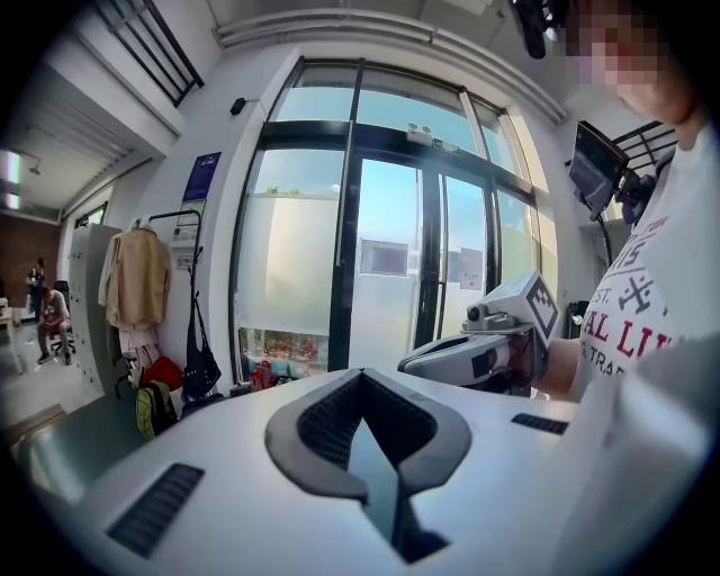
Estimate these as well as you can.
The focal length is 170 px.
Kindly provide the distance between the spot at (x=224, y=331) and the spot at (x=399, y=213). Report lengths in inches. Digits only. 75.4
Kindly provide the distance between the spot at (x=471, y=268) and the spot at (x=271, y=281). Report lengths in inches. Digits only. 77.4
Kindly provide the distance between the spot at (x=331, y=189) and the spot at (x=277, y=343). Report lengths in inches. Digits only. 62.0
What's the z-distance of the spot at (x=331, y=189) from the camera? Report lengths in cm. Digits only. 147.2
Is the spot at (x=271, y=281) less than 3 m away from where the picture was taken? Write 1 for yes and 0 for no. 1
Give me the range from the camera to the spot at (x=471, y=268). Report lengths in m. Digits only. 1.571
